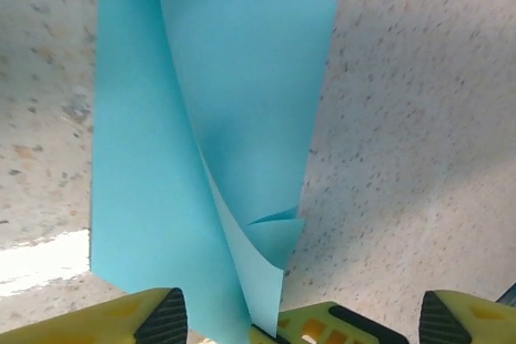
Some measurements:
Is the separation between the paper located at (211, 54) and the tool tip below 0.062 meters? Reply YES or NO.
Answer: NO
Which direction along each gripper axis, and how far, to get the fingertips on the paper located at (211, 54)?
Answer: left: 0.033 meters, up: 0.033 meters, forward: 0.085 meters
